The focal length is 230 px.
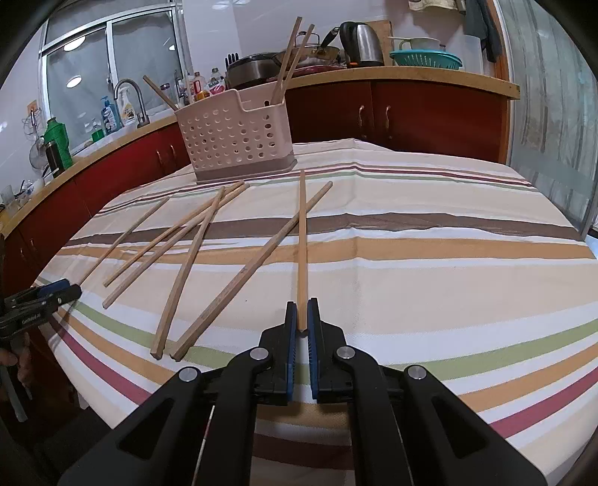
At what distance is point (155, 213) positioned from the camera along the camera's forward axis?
313mm

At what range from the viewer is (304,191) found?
259mm

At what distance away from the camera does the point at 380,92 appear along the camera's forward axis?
0.495 metres

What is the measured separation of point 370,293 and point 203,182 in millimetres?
355

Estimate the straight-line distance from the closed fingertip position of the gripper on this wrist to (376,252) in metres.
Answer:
0.073

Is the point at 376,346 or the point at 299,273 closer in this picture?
the point at 376,346

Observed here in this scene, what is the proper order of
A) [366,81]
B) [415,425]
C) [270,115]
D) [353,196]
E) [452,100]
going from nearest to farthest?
[415,425] → [353,196] → [270,115] → [452,100] → [366,81]

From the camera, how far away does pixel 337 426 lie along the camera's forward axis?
79 millimetres

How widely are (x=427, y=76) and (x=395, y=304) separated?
58.5 cm

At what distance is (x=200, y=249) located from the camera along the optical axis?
206mm

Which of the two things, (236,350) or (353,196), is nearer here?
(236,350)

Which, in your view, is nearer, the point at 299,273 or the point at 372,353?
the point at 372,353

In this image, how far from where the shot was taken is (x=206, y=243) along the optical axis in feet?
0.694

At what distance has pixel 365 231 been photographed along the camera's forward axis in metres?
0.182

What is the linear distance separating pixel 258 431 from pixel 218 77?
5.178 feet

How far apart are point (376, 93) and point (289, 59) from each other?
40.9cm

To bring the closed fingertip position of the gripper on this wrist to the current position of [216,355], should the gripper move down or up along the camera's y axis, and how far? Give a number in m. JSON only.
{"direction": "down", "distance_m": 0.023}

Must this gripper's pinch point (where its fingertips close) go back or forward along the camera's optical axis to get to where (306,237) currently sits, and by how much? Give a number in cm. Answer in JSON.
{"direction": "forward", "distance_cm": 6.1}

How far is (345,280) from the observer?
0.482 ft

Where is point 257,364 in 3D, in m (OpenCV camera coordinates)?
(-0.015, 0.039, 0.073)

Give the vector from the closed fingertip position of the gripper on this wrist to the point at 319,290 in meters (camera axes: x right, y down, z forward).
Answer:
(0.011, -0.012, 0.015)

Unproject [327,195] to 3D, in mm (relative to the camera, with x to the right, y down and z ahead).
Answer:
(30, -63, 246)

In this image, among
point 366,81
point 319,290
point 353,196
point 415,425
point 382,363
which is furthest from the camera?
point 366,81

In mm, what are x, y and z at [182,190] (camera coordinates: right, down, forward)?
(-214, -112, 367)

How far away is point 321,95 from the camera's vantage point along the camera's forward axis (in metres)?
0.611

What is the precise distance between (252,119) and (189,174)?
256 millimetres

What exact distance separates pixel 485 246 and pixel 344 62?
113.7cm
